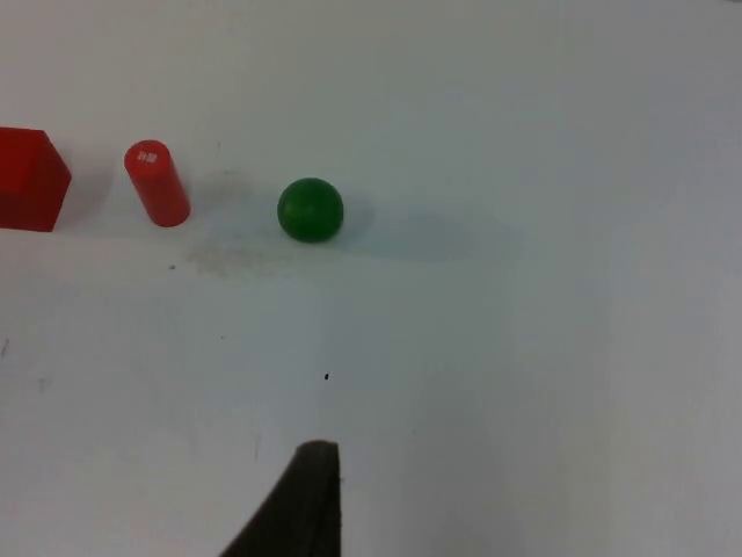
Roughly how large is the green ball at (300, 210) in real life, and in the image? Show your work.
True size ~ 4.3 cm
Edges: (277, 210), (342, 210)
Size in the image = 342 - 277 = 65 px
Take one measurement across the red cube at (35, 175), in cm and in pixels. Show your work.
True size ~ 6.6 cm
Edges: (35, 130), (35, 230)
Size in the image = 230 - 130 = 100 px
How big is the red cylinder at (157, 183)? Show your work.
True size ~ 6.3 cm
Edges: (139, 142), (176, 224)
Size in the image = sqrt((176 - 139)**2 + (224 - 142)**2) = 90 px
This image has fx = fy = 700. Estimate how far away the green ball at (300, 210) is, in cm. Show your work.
Distance from the camera = focal length * true size / size in the image = 700 * 4.3 / 65 = 46.3 cm
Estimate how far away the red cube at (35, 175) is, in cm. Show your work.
Distance from the camera = focal length * true size / size in the image = 700 * 6.6 / 100 = 46.2 cm
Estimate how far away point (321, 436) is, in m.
0.42
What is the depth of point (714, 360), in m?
0.45
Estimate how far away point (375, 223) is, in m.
0.49
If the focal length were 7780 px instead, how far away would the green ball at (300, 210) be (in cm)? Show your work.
Distance from the camera = focal length * true size / size in the image = 7780 * 4.3 / 65 = 514.7 cm
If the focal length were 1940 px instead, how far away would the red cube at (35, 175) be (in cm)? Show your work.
Distance from the camera = focal length * true size / size in the image = 1940 * 6.6 / 100 = 128.0 cm
